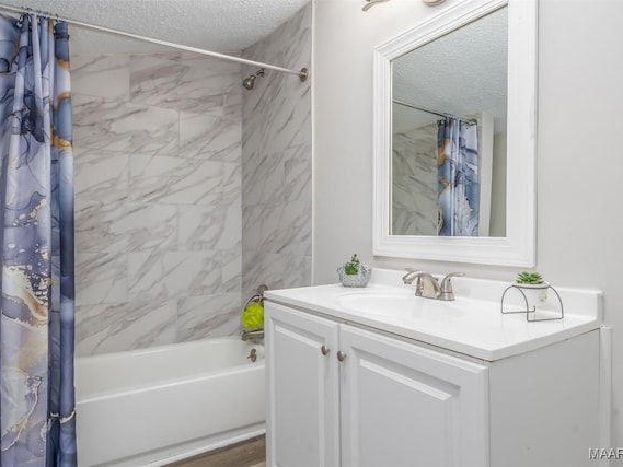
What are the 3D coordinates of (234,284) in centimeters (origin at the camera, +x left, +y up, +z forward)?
(58, -39, 307)

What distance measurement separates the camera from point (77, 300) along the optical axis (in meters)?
2.53

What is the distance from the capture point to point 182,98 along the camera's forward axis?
9.30ft

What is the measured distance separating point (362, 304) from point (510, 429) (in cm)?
73

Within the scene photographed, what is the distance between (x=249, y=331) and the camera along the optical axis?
274 centimetres

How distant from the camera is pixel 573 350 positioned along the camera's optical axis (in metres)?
1.04

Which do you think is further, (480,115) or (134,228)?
(134,228)

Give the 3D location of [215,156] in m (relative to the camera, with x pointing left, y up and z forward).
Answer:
(0.70, 0.55, 2.96)

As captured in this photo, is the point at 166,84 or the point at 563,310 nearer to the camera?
the point at 563,310

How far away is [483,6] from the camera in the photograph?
1.42 meters

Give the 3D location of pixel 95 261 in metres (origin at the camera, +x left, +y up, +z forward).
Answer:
(1.36, -0.18, 2.57)

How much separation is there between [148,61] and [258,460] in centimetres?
251

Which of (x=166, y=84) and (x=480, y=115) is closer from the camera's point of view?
(x=480, y=115)

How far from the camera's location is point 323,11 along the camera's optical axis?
7.26 feet

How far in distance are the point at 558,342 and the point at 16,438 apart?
1.95m

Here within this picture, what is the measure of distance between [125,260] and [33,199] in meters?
1.07

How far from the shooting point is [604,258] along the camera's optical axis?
1125 mm

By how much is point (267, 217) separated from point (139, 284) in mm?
959

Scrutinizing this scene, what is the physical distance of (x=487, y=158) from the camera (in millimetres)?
1427

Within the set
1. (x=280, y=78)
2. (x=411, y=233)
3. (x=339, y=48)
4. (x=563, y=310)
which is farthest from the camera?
(x=280, y=78)

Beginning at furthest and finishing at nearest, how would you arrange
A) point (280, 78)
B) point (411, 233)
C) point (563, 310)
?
point (280, 78) → point (411, 233) → point (563, 310)

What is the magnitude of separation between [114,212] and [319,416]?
6.42ft

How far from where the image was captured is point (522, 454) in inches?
36.4
